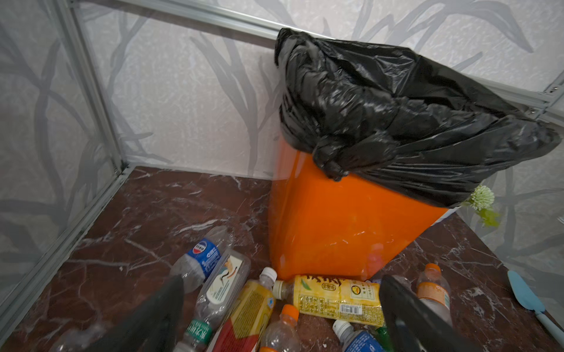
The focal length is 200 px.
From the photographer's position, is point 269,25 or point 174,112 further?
point 174,112

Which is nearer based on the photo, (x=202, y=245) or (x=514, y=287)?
(x=202, y=245)

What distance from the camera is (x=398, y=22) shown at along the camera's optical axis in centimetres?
45.1

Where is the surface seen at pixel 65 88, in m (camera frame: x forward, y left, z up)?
(0.415, 0.453, 0.171)

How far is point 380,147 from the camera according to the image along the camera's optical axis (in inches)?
5.99

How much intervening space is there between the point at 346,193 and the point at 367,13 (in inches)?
16.35

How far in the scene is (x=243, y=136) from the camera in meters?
0.60

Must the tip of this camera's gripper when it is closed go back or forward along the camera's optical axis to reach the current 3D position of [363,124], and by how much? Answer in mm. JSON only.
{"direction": "forward", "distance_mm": 72}

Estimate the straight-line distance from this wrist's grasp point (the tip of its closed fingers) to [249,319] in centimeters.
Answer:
26.6

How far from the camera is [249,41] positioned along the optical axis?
1.489ft

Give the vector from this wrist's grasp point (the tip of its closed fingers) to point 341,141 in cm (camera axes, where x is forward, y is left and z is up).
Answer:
(8.3, -5.5, 7.9)

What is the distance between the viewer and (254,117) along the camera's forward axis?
0.56 metres

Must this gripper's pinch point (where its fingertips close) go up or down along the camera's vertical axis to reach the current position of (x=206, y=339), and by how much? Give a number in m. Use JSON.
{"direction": "down", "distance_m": 0.180}

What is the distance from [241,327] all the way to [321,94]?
31.7cm

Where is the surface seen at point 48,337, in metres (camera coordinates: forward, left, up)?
(0.292, 0.344, -0.225)

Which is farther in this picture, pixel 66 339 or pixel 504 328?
pixel 504 328

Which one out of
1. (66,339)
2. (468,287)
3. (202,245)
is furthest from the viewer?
(468,287)

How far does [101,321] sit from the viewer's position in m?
0.32

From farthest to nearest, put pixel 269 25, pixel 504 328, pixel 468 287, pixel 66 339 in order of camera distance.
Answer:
pixel 468 287
pixel 504 328
pixel 269 25
pixel 66 339

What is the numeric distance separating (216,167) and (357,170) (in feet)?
1.78

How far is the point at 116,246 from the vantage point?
0.41 metres

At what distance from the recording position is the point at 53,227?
42.5 cm

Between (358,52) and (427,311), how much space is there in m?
0.44

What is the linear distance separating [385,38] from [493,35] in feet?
0.88

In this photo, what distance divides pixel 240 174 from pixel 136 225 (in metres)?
0.30

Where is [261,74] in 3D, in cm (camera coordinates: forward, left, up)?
(49.8, 4.8, 23.8)

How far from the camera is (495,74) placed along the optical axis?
0.53 m
